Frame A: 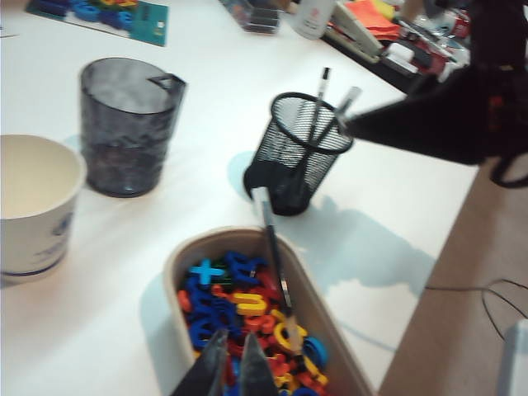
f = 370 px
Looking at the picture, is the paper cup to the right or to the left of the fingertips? left
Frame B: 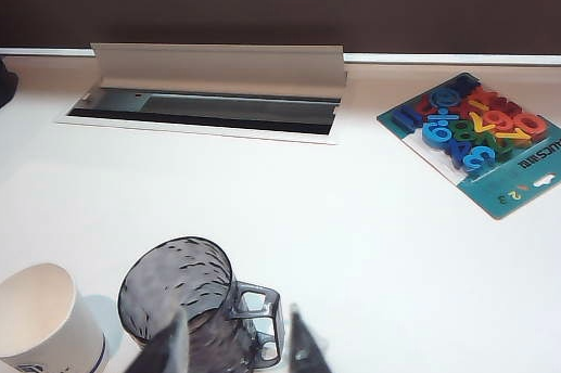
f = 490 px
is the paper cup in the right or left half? left
